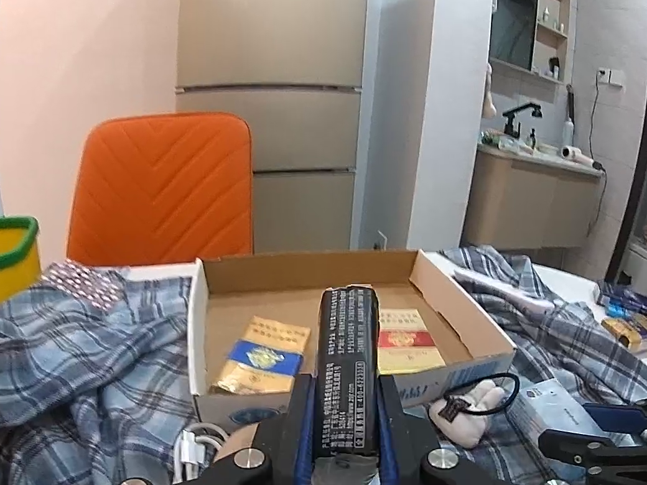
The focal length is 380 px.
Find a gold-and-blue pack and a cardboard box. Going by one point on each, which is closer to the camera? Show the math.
Gold-and-blue pack: pixel (266, 355), depth ≈ 27.4 cm
Cardboard box: pixel (270, 285), depth ≈ 38.6 cm
Depths: 27.4 < 38.6
Closer to the camera: gold-and-blue pack
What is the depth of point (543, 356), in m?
0.320
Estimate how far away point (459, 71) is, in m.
1.096
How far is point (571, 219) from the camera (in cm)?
154.2
